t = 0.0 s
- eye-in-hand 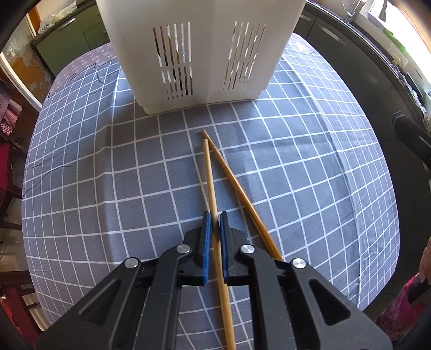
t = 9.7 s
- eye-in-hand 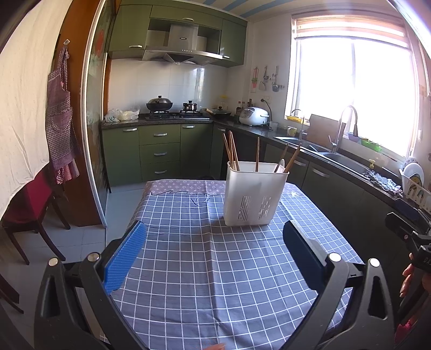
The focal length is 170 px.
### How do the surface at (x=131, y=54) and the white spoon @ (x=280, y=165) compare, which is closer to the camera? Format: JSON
{"result": "white spoon @ (x=280, y=165)"}

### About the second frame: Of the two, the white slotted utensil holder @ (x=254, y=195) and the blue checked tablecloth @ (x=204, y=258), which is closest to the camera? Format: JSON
{"result": "blue checked tablecloth"}

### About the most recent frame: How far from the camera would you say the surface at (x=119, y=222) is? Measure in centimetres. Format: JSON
{"result_cm": 129.8}

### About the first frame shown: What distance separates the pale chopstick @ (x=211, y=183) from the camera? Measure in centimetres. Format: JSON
{"result_cm": 13.5}

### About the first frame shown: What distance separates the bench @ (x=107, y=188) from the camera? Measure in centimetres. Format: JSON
{"result_cm": 13.3}

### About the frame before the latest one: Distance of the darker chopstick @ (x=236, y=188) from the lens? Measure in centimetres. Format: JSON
{"result_cm": 13.8}

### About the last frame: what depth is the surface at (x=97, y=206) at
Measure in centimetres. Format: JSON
{"result_cm": 109.1}

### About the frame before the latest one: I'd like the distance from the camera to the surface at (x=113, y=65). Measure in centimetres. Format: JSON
{"result_cm": 18.3}

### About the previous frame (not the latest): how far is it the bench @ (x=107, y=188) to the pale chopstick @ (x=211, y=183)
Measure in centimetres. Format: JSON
{"result_cm": 9.8}

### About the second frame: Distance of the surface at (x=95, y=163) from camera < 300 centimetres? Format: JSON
{"result": true}

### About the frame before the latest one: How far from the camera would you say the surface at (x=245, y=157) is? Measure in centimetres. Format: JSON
{"result_cm": 15.0}

